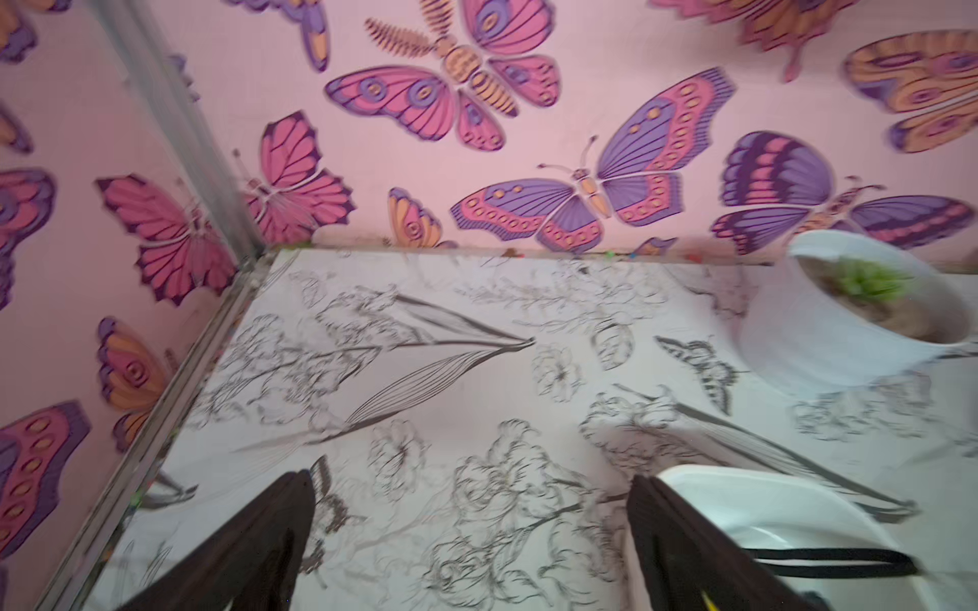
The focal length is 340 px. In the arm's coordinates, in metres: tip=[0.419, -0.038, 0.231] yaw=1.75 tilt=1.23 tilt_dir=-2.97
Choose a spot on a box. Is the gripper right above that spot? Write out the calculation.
Box: at (741, 508)
Spot straight below the gripper: (467, 588)
Gap right in the picture: about 0.204 m
Gap up in the picture: about 0.042 m
Picture right, in the arm's axes = (cos(yaw), sin(yaw)) = (cos(1.75), sin(1.75)) = (-0.178, 0.984)
Picture up, in the arm's axes = (-sin(yaw), cos(yaw)) = (-0.984, -0.178)
Move = gap right * picture right + gap up * picture up = 0.204 * (-0.178, 0.984) + 0.042 * (-0.984, -0.178) = (-0.078, 0.193) m
New position = tip + move = (0.419, -0.038) + (-0.078, 0.193) = (0.341, 0.155) m
Length of the move = sqrt((-0.078)^2 + 0.193^2) = 0.208 m
Lined up (within 0.02 m)? 0.208 >= 0.02, so no
